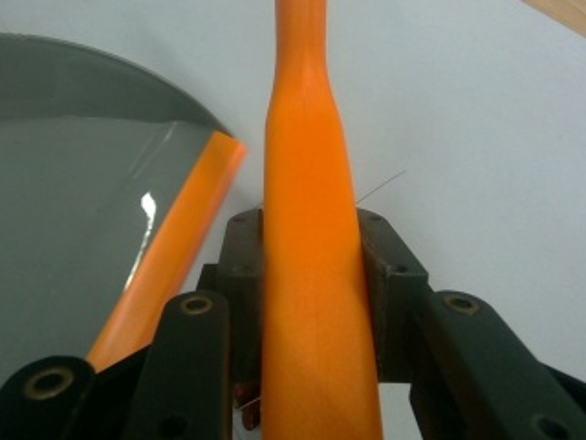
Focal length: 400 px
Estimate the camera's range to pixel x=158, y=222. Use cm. 16.4 centimetres.
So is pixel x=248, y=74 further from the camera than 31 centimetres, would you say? Nope.
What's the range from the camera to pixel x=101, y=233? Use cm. 15.8 centimetres.
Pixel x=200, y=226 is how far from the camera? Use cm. 16.3 centimetres.
